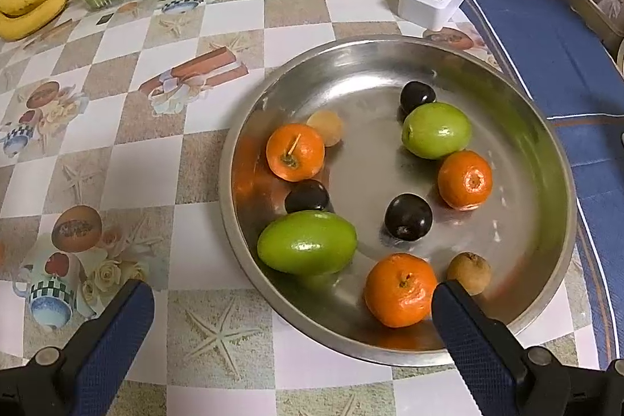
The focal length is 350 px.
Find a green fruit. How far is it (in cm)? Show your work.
Position in the image: (309, 242)
Edges: (257, 243), (356, 243)
Apparent span = 356 - 257 = 99 px
Actual span ≈ 5.3 cm
Distance from the camera = focal length · actual span / apparent span = 350 · 5.3 / 99 = 18.7 cm
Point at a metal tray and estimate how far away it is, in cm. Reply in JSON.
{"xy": [524, 229], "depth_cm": 19.6}
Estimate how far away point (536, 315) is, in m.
0.144
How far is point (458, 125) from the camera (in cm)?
20.6
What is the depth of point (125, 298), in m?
0.090
